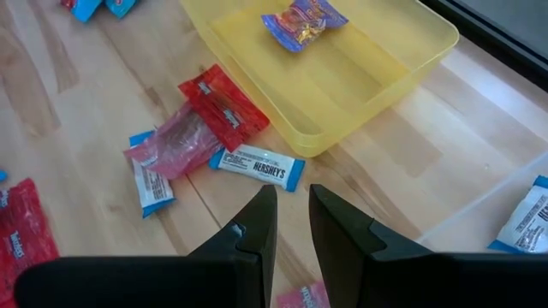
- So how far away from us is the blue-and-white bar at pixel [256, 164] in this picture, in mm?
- 273 millimeters
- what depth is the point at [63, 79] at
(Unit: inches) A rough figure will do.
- 14 inches
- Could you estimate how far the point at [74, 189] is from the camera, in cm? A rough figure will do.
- 29 centimeters
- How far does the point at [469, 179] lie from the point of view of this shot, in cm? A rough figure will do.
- 26 centimeters
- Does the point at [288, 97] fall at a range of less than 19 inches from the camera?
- yes
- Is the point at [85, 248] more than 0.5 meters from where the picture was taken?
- no
